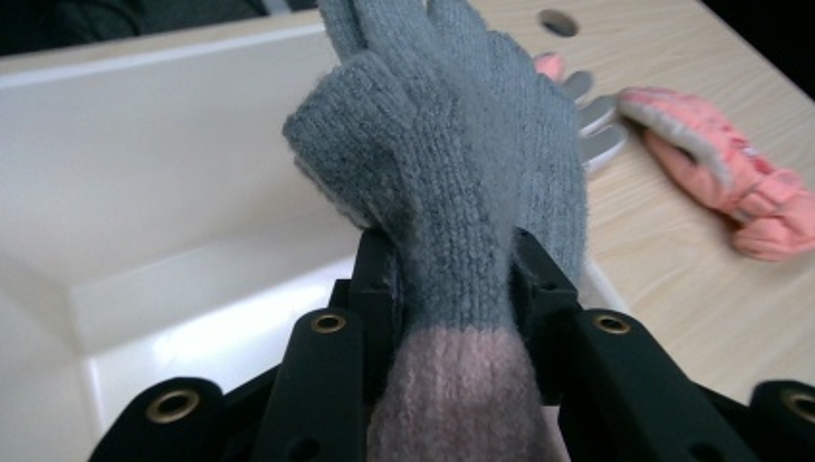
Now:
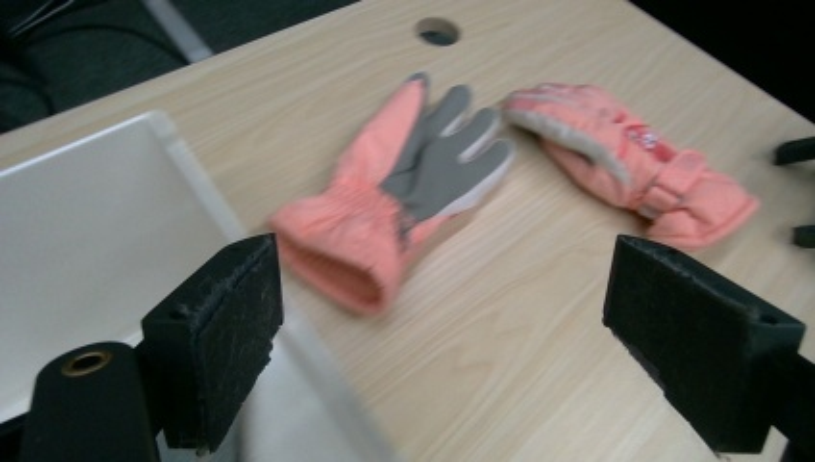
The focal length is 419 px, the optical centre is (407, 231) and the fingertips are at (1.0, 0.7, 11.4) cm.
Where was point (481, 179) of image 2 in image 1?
[593, 157]
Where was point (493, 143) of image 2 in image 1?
[606, 127]
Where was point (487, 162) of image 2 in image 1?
[602, 142]
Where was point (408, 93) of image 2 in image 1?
[548, 64]
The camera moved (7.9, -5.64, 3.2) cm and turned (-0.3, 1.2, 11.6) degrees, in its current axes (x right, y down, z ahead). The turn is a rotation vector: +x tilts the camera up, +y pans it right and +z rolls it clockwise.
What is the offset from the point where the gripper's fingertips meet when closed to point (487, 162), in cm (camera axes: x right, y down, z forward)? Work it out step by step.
Same point in image 1: (602, 142)
Lens distortion: small
Without the rotation = (602, 142) rotated by (0.3, -1.2, -11.6) degrees = (570, 104)
Parallax in x = 570 − 487 = 83 px
Pixels from centre = 570 − 407 = 163 px
Depth = (focal length × move right − pixels from centre × move ahead) ÷ parallax = (419 × 7.9 − 163 × 3.2) ÷ 83 = (3310.1 − 521.6) ÷ 83 = 2788.5 ÷ 83 = 33.6 cm
Right of the camera = (x − centre x) × depth ÷ focal length = (487 − 407) × 33.6 ÷ 419 = 6.4 cm
Down from the camera = (y − centre y) × depth ÷ focal length = (162 − 231) × 33.6 ÷ 419 = -5.5 cm
From the fingertips = (right, down, depth) − fingertips = (6.4, -5.5, 33.6) − (1.0, 0.7, 11.4) = (5.4, -6.2, 22.2) cm
Would the fingertips close on that exact spot? no
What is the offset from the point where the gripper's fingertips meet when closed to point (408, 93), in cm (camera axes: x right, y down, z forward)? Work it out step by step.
Same point in image 1: (548, 64)
Lens distortion: small
Without the rotation = (548, 64) rotated by (0.3, -1.2, -11.6) degrees = (502, 38)
Parallax in x = 502 − 408 = 94 px
Pixels from centre = 502 − 407 = 95 px
Depth = (focal length × move right − pixels from centre × move ahead) ÷ parallax = (419 × 7.9 − 95 × 3.2) ÷ 94 = (3310.1 − 304) ÷ 94 = 3006.1 ÷ 94 = 32.0 cm
Right of the camera = (x − centre x) × depth ÷ focal length = (408 − 407) × 32.0 ÷ 419 = 0.1 cm
Down from the camera = (y − centre y) × depth ÷ focal length = (93 − 231) × 32.0 ÷ 419 = -10.5 cm
From the fingertips = (right, down, depth) − fingertips = (0.1, -10.5, 32.0) − (1.0, 0.7, 11.4) = (-0.9, -11.2, 20.6) cm
Would the fingertips close on that exact spot? no
